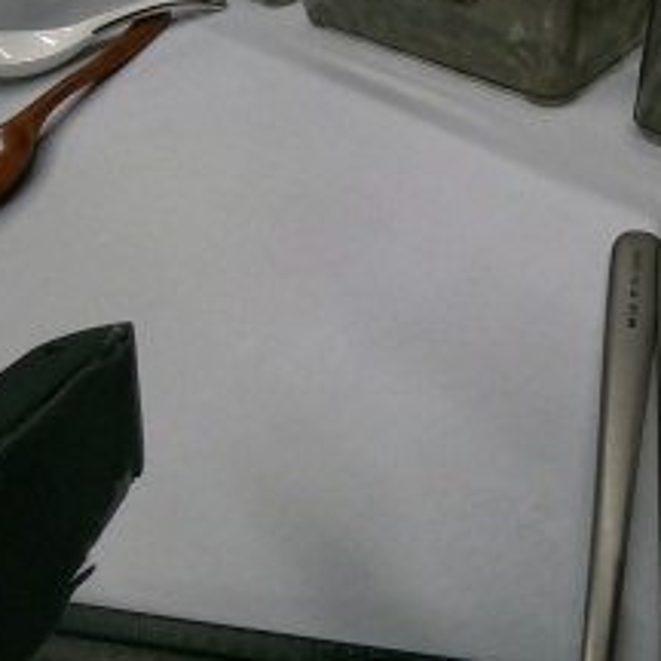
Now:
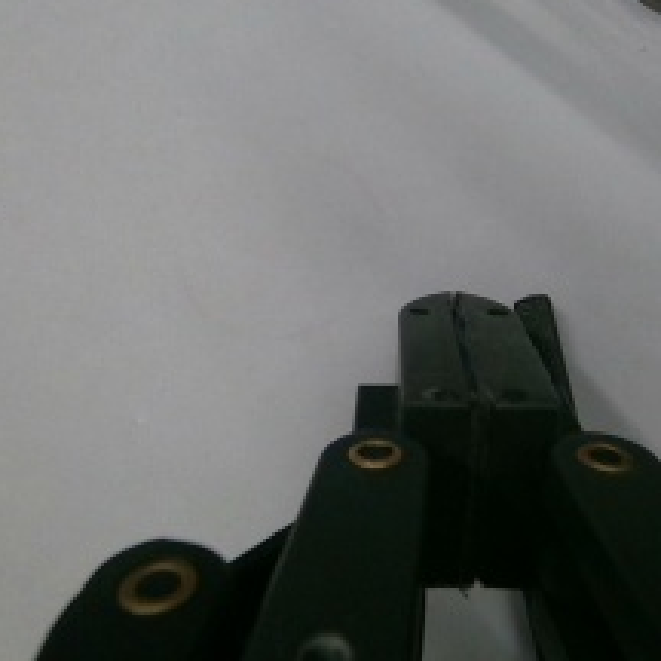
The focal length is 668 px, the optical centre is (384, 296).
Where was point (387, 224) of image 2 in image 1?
[383, 213]
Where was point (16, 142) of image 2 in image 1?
[171, 199]
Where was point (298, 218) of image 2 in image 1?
[332, 216]
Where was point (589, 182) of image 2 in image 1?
[500, 183]
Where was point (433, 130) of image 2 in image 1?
[410, 170]
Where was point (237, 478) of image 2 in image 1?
[294, 331]
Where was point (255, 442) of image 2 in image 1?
[305, 314]
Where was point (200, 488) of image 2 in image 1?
[273, 337]
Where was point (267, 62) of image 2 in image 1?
[315, 151]
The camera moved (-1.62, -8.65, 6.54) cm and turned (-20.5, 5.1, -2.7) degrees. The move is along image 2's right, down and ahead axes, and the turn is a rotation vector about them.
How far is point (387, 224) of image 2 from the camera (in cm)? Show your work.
In image 1: (383, 213)
Lens distortion: small
Without the rotation = (383, 213) rotated by (20.5, -5.1, 2.7) degrees = (330, -55)
Disparity in y = -55 − 224 = -279 px
Pixels from centre = -55 − 296 = -351 px
Depth = (focal length × move down − pixels from centre × move ahead) ÷ disparity = (668 × (-8.65) − (-351) × 6.54) ÷ (-279) = (-5778.2 − (-2295.54)) ÷ (-279) = -3482.66 ÷ (-279) = 12.5 cm
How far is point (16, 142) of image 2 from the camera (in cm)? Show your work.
In image 1: (171, 199)
Lens distortion: small
Without the rotation = (171, 199) rotated by (20.5, -5.1, 2.7) degrees = (81, -94)
Disparity in y = -94 − 142 = -236 px
Pixels from centre = -94 − 296 = -390 px
Depth = (focal length × move down − pixels from centre × move ahead) ÷ disparity = (668 × (-8.65) − (-390) × 6.54) ÷ (-236) = (-5778.2 − (-2550.6)) ÷ (-236) = -3227.6 ÷ (-236) = 13.7 cm
